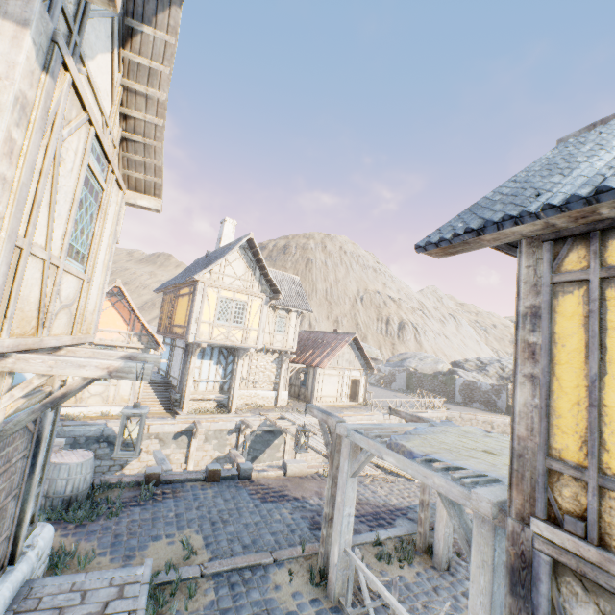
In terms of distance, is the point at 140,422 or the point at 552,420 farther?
the point at 140,422

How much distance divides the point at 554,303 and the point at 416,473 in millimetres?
2842

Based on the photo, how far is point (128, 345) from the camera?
15.2m

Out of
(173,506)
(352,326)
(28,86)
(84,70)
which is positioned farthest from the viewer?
(352,326)

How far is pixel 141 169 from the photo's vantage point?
638cm

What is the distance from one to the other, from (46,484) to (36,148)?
7.57 metres

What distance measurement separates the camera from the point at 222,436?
634 inches

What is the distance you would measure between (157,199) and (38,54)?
4.12 metres

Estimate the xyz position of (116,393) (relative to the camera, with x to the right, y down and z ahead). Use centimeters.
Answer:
(-931, 420, 1501)

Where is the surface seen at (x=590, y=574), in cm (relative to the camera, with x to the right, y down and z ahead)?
(227, 214, 247)

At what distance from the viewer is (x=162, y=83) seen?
5586 millimetres

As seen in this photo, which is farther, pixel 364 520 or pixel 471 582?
pixel 364 520

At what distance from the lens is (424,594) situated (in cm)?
592

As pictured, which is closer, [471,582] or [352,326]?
[471,582]

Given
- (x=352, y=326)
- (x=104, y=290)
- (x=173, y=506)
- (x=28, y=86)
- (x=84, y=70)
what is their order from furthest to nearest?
(x=352, y=326)
(x=173, y=506)
(x=104, y=290)
(x=84, y=70)
(x=28, y=86)

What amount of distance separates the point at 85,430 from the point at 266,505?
9.05m

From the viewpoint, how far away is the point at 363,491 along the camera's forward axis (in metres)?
10.0

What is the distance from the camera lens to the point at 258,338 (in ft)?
57.3

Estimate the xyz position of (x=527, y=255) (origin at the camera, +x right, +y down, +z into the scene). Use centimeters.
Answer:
(243, -58, 340)

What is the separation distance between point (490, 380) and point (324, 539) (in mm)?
41123

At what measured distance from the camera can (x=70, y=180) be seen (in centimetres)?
369

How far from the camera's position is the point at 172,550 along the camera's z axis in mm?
6258

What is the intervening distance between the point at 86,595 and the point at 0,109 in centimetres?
574
